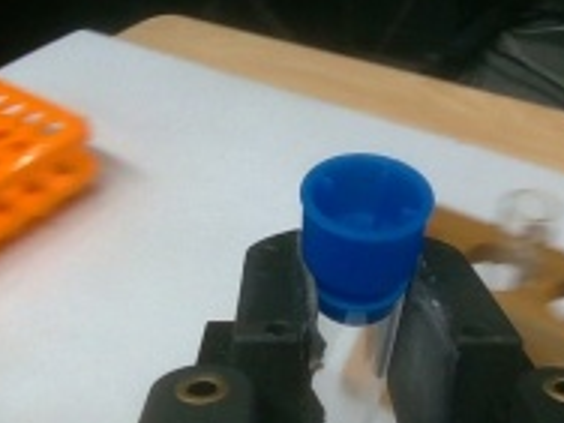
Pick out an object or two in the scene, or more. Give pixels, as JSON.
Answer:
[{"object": "blue-capped tube", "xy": [358, 346]}]

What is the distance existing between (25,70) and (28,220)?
23.1cm

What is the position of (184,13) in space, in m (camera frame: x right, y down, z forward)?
(-0.240, -0.485, 1.639)

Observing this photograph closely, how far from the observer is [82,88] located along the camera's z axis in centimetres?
53.3

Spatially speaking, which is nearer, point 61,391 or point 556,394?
point 556,394

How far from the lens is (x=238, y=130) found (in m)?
0.454

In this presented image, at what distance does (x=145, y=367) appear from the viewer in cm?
29.8

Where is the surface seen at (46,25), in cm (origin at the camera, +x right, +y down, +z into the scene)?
(-44.7, -35.1, 126.1)

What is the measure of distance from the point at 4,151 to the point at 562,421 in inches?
14.54

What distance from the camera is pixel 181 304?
327 millimetres

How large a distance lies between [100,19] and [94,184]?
1.075m

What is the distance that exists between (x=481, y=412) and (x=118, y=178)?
37.6cm

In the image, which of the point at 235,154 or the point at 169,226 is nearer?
the point at 169,226

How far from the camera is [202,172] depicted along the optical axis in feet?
1.371

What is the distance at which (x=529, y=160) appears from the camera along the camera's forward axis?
0.422 meters

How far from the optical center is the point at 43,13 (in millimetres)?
1254

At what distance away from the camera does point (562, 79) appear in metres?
1.684
